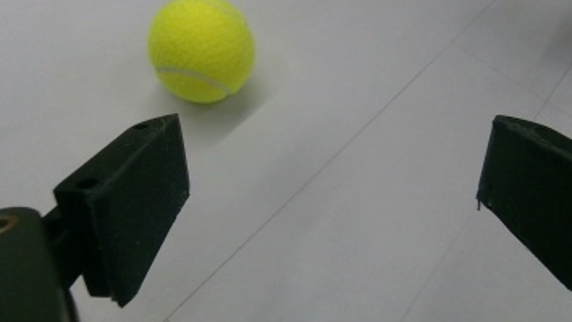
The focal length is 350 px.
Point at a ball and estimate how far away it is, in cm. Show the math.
Location: (201, 46)
Edges: (156, 70), (248, 24)
Size in pixels = sqrt((248 - 156)^2 + (70 - 24)^2) = 103 px
True size ≈ 6.3 cm
Distance from the camera = focal length * true size / size in pixels = 350 * 6.3 / 103 = 21.4 cm
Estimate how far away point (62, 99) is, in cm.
23.2
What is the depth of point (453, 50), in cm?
30.8
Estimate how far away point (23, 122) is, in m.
0.220
